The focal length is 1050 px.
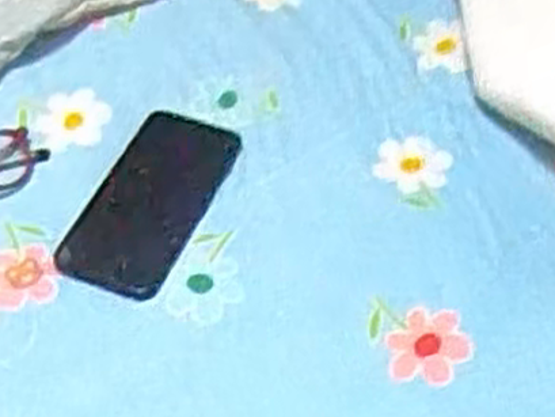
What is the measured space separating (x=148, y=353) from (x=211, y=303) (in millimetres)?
55

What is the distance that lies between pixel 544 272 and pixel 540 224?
4.0cm

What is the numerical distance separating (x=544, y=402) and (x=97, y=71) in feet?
1.428

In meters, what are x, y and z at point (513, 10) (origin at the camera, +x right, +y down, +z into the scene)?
(0.188, -0.158, 0.843)

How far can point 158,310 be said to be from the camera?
706mm

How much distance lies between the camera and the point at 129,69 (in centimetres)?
85.1

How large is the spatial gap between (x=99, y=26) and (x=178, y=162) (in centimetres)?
16.7

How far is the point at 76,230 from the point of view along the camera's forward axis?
750mm

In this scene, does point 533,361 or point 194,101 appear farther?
point 194,101

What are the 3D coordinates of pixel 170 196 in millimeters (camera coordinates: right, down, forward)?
(-79, -9, 769)

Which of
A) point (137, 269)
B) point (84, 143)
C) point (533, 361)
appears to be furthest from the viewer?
point (84, 143)

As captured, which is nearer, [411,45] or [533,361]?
[533,361]

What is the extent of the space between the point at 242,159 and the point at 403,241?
14.0cm

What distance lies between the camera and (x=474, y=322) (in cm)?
69.0

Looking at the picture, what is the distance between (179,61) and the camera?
2.815 ft

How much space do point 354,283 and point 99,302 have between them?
17.4cm

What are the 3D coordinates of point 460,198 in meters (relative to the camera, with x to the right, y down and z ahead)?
(0.132, -0.007, 0.764)

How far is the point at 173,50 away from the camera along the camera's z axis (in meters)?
0.868

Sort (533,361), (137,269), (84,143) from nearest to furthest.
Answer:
(533,361), (137,269), (84,143)

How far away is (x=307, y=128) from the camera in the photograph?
814mm

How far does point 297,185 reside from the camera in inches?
30.46

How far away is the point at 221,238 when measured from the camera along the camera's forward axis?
732 mm

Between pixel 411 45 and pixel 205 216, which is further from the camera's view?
pixel 411 45
